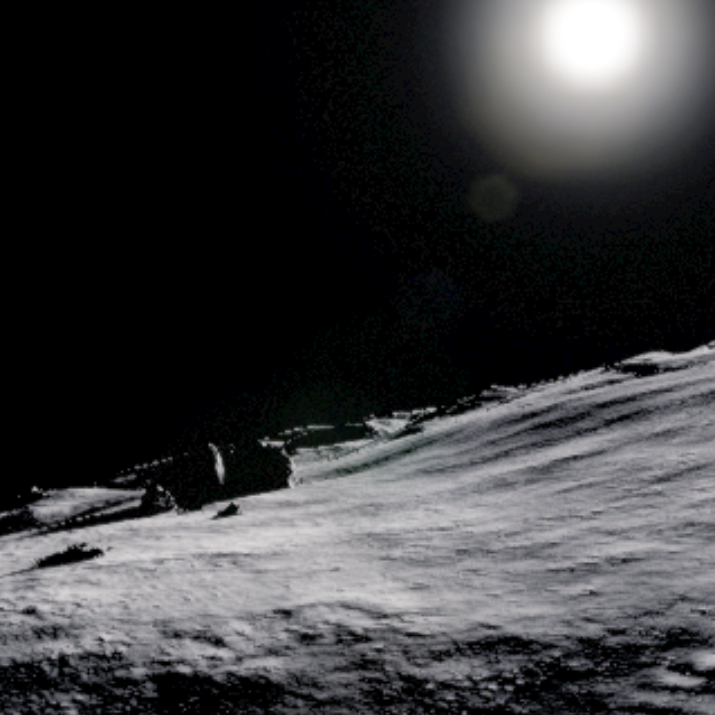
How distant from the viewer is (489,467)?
79539 millimetres

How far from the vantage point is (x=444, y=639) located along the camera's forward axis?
26.6 meters

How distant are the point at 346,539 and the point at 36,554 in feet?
79.0

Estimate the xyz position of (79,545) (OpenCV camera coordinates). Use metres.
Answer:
(-20.25, 13.74, 61.54)

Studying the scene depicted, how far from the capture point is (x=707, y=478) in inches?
1616

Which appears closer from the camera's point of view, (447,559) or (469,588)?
(469,588)

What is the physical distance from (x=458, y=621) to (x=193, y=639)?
1032 centimetres

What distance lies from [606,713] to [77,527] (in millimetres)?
64840

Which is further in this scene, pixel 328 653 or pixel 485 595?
pixel 485 595

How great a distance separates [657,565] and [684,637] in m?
6.94

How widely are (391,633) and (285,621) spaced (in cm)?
524

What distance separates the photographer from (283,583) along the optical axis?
122 ft

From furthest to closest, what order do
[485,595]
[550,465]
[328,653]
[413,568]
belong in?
1. [550,465]
2. [413,568]
3. [485,595]
4. [328,653]

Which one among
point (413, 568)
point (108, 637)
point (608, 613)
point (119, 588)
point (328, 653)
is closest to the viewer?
point (608, 613)

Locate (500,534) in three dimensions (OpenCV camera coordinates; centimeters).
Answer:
(823, 958, 4058)

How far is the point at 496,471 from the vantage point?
74.3m

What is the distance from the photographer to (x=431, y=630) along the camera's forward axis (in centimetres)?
2776

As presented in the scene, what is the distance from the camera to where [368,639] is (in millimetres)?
28095

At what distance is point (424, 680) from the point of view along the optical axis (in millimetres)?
23687

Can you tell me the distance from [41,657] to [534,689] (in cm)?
1910

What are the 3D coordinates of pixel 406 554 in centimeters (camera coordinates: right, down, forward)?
(303, 1023, 4011)

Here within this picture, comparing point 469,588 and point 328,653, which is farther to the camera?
point 469,588

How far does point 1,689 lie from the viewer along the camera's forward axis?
2878cm
